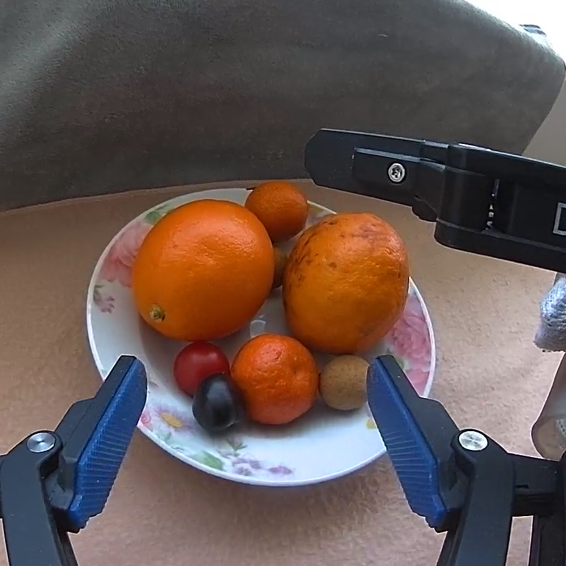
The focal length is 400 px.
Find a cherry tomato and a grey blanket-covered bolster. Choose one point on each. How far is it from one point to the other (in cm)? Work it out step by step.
Cherry tomato: at (199, 365), depth ≈ 16.7 cm
Grey blanket-covered bolster: at (148, 66), depth ≈ 18.1 cm
Difference in the image plane ≈ 14.7 cm
Depth difference = 18.1 - 16.7 = 1.4 cm
Distance = √(difference in the image plane² + depth difference²) = √(14.7² + 1.4²) = 14.8 cm
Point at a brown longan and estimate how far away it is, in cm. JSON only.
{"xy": [343, 380], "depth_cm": 16.8}
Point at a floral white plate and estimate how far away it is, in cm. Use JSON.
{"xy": [264, 459], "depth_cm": 14.5}
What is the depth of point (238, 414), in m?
0.15
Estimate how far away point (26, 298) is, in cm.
19.2
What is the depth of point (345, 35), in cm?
21.5
